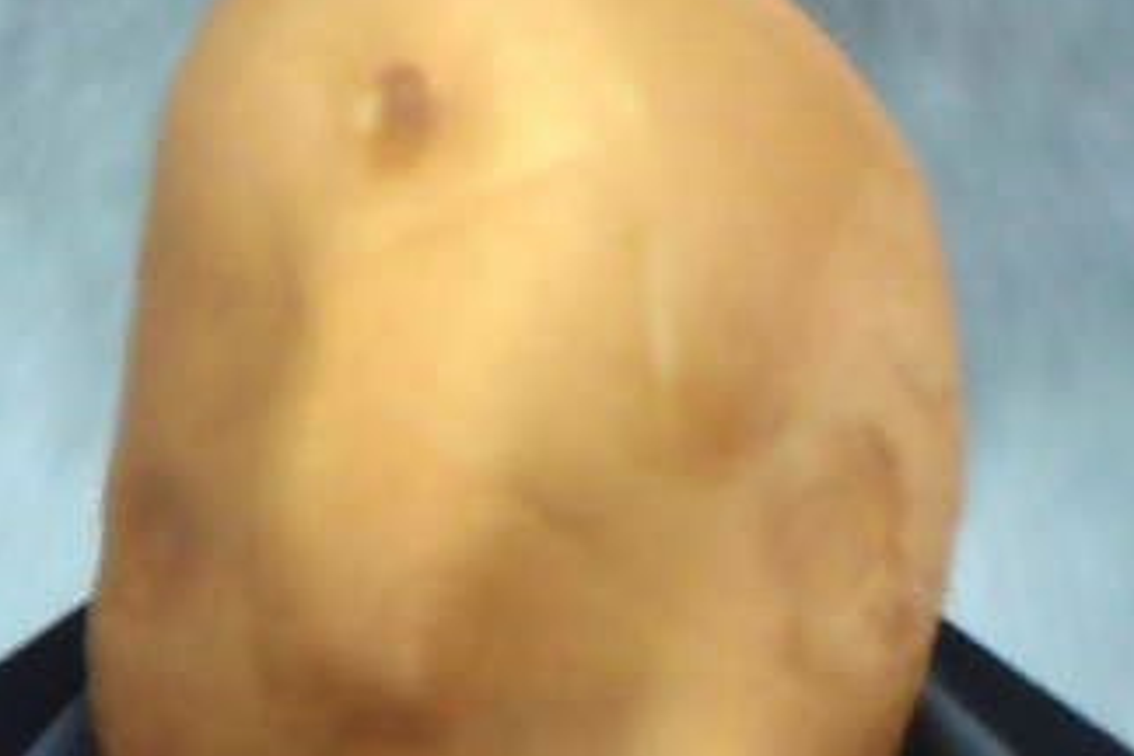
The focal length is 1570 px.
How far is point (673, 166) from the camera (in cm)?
8.2
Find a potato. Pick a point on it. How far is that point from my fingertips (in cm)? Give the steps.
Where the fingertips would meet: at (519, 607), depth: about 13.4 cm
Potato: at (530, 516), depth: about 7.9 cm
Forward = object depth - fingertip depth = 7.9 - 13.4 = -5.5 cm
Right of the fingertips: about 0.1 cm
Down from the fingertips: about -1.5 cm
Straight-line distance = sqrt(forward^2 + right^2 + down^2) = sqrt((-5.5)^2 + 0.1^2 + (-1.5)^2) = 5.7 cm
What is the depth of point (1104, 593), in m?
0.162
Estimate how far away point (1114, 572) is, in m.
0.161
